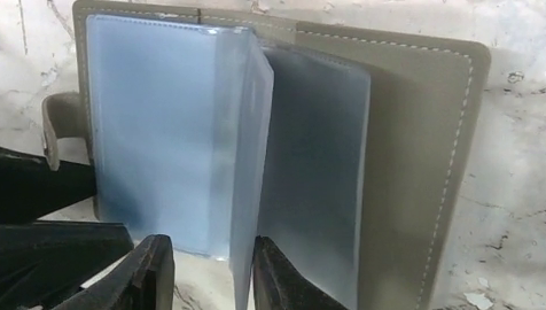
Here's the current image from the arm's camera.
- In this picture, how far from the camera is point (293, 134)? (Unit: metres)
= 0.165
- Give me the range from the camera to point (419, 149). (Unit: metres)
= 0.168
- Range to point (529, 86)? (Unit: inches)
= 6.1
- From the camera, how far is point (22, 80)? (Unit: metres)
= 0.233
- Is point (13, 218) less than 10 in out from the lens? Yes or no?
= yes
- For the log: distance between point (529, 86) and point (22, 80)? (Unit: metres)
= 0.213
